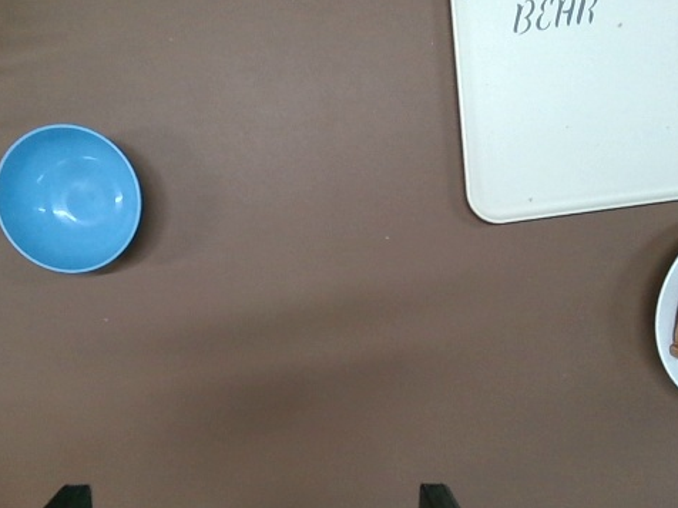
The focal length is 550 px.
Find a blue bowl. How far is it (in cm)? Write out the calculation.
Location: (67, 197)
Endpoints: (67, 125), (67, 272)
Size in the image = 272 − 125 = 147 px
Real size ≈ 13.5 cm
Distance from the camera = focal length × real size ÷ size in the image = 550 × 13.5 ÷ 147 = 50.5 cm
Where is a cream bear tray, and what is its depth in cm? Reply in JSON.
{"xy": [598, 47], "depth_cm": 52.9}
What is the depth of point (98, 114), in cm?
53.8
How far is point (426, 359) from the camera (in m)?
0.58
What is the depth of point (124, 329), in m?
0.57
